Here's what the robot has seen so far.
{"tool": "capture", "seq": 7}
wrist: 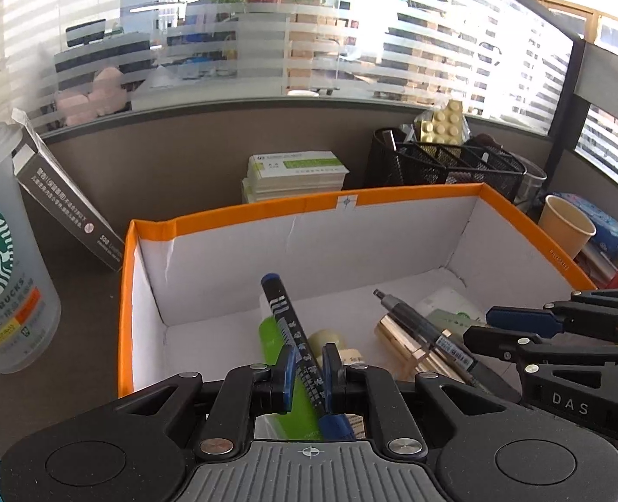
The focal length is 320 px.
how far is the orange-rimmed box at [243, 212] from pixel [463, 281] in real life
236 mm

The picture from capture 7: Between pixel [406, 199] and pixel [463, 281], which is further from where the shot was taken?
pixel [463, 281]

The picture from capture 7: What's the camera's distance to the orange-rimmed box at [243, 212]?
195 mm

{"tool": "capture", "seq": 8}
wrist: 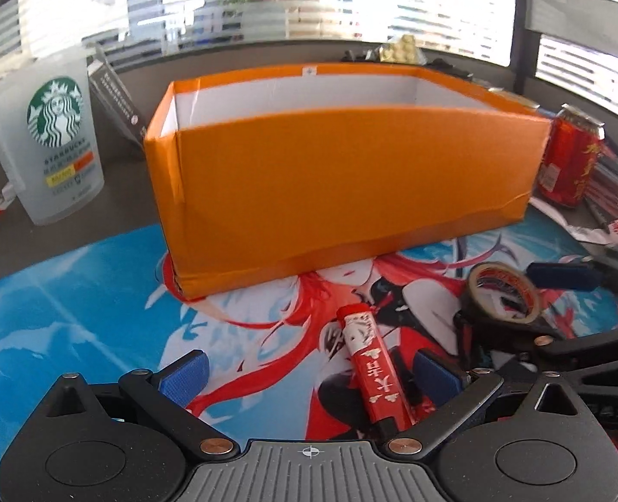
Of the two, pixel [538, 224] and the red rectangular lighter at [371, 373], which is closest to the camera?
the red rectangular lighter at [371, 373]

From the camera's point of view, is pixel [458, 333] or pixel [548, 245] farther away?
pixel [548, 245]

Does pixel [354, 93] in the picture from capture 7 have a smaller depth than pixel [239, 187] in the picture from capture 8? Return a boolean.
false

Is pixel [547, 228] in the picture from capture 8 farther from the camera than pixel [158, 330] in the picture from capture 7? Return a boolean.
true

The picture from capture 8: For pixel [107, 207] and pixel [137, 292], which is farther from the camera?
pixel [107, 207]

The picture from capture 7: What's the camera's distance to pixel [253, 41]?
266 mm

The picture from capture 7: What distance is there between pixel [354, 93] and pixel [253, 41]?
127 mm

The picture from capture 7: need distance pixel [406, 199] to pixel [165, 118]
241 mm

